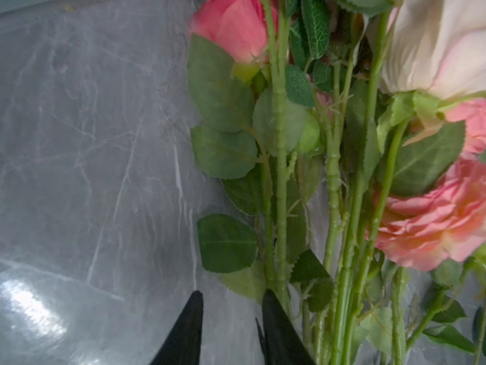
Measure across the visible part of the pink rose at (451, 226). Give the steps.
True span ≈ 4.6 cm
Edges: (431, 191), (468, 256)
Span in the image = √((468 - 431)² + (256 - 191)²) = 75 px
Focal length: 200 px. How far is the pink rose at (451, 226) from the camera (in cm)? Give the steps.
Depth = focal length · true span / span in the image = 200 · 4.6 / 75 = 12.3 cm
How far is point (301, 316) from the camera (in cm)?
15.4
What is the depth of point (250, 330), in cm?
14.2
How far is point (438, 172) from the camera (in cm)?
11.9
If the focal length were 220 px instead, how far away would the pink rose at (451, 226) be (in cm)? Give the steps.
Depth = focal length · true span / span in the image = 220 · 4.6 / 75 = 13.5 cm
